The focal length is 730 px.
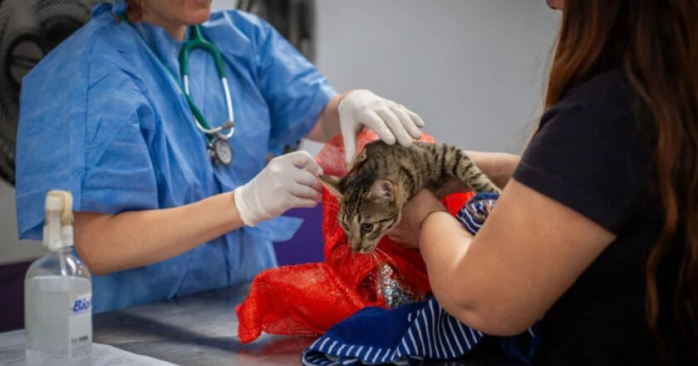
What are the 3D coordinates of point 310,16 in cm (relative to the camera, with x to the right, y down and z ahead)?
(-14, -59, 255)

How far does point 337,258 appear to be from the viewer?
1.25 m

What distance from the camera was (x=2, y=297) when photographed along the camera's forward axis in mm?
1694

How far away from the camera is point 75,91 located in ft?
4.63

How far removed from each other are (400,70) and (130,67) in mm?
1531

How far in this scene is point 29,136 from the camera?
56.5 inches

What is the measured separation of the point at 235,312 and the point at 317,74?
750 millimetres

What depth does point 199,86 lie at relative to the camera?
1699 mm

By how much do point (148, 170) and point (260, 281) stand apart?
361 millimetres

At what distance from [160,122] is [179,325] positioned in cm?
43

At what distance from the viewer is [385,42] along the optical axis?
281 centimetres

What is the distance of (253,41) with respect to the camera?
1.86 meters

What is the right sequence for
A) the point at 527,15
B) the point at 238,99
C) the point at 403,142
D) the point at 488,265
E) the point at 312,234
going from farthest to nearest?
the point at 527,15
the point at 312,234
the point at 238,99
the point at 403,142
the point at 488,265

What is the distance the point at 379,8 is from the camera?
2789 mm

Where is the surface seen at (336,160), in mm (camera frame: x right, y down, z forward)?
(-25, -45, 1488)

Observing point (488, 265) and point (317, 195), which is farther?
point (317, 195)

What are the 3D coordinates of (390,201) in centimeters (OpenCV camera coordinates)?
(7, 3, 123)

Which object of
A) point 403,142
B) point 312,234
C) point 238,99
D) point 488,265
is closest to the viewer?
point 488,265

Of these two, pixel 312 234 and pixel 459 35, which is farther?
pixel 459 35

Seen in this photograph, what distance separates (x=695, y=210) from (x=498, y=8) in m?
2.22

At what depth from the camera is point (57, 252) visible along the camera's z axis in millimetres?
915

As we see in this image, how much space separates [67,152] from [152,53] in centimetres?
33

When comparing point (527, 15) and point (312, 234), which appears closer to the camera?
point (312, 234)
